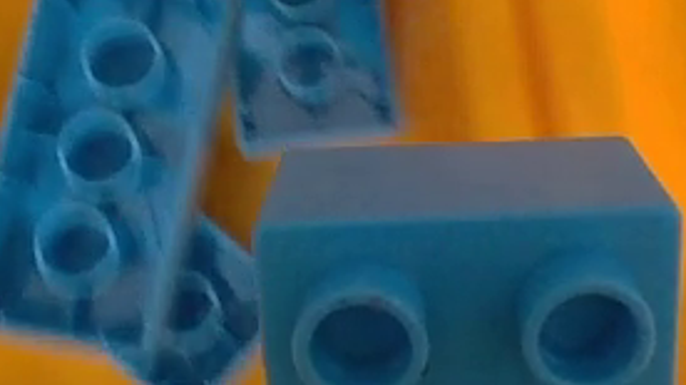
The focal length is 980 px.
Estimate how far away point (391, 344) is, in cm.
7.4
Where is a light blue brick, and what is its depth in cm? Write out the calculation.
Location: (88, 212)
Endpoints: (0, 131), (200, 179)
Apparent span = sqrt((200 - 0)^2 + (179 - 131)^2) = 206 px
Physical span ≈ 3.3 cm
Depth = focal length * physical span / apparent span = 980 * 3.3 / 206 = 15.7 cm
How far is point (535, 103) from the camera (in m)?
0.141
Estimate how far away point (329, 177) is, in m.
0.080
